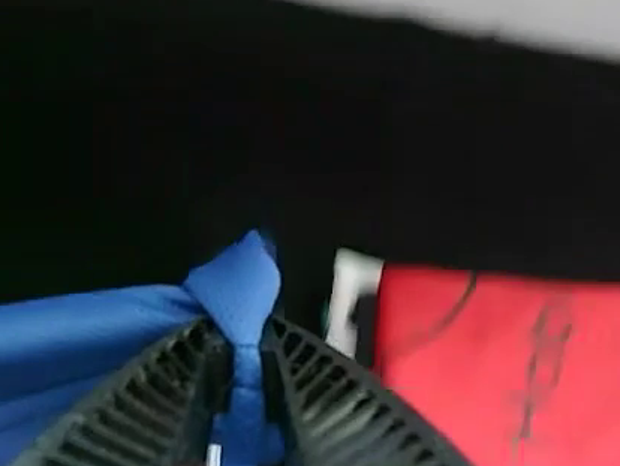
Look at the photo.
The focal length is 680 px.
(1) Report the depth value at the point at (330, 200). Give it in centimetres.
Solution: 32.5 centimetres
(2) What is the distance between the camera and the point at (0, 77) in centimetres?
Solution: 32.2 centimetres
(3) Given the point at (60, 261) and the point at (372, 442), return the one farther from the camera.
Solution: the point at (60, 261)
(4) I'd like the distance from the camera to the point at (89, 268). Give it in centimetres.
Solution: 29.8 centimetres
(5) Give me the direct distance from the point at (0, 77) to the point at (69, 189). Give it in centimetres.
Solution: 6.9 centimetres
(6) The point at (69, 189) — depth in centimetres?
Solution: 30.8 centimetres
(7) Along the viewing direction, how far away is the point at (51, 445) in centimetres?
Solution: 9.0 centimetres
